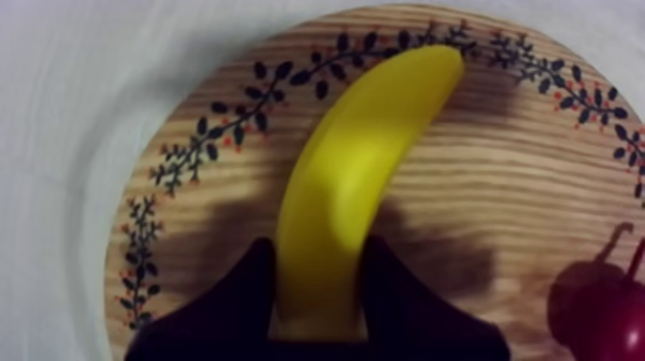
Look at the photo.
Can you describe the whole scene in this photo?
A yellow banana, probably a toy one, sits between the dark fingers of a gripper over a round wooden board. The board has a border of dark leaves and red berries and rests on a pale surface. Part of a shiny dark red fruit with a stem, which looks like a cherry, is visible at the lower right.

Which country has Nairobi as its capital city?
Kenya

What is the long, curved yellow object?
A banana

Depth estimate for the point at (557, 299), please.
14.7 centimetres

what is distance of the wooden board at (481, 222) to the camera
14.9 centimetres

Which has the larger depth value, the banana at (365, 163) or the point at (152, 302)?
the point at (152, 302)

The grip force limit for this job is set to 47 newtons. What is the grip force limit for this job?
The grip force limit is 47 newtons.

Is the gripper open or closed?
The gripper's fingers are partly open, with the yellow object between them.

